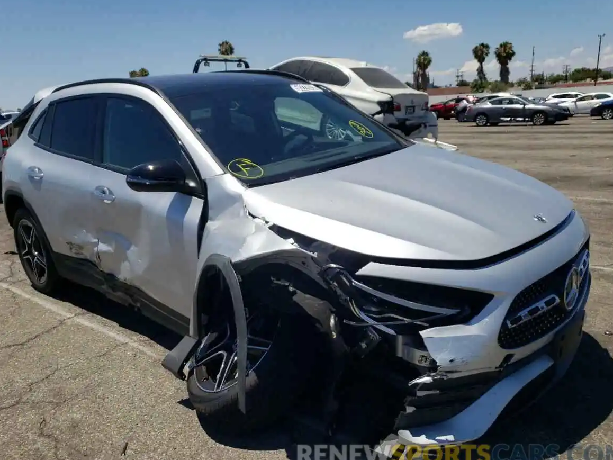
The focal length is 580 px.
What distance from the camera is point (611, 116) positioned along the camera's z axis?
2767 cm

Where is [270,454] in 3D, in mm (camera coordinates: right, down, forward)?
(-177, 1097, 2831)

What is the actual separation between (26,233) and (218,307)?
2.82 m

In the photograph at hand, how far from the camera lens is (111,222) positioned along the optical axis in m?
3.73

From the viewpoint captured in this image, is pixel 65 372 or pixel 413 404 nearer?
pixel 413 404

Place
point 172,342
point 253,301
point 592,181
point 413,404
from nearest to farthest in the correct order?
point 413,404 → point 253,301 → point 172,342 → point 592,181

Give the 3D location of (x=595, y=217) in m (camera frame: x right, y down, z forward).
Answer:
(3.46, -0.15, 6.94)

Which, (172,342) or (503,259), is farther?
(172,342)

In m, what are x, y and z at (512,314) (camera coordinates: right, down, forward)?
(0.86, 0.35, 2.41)

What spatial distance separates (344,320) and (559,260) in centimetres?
102

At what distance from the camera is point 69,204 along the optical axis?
414 centimetres

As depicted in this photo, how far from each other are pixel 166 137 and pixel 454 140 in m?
17.0

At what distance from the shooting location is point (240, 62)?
807cm

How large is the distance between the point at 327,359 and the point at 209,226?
0.94m

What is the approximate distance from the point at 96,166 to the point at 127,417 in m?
1.71

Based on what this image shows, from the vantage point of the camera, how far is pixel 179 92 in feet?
12.0

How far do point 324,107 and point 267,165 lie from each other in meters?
1.18

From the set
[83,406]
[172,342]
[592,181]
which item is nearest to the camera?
[83,406]

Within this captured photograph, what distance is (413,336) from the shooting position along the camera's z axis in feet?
7.79

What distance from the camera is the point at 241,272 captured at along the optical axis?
2.74 meters

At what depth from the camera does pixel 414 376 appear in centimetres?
241

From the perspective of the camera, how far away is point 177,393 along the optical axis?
345cm

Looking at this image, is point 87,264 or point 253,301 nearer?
point 253,301
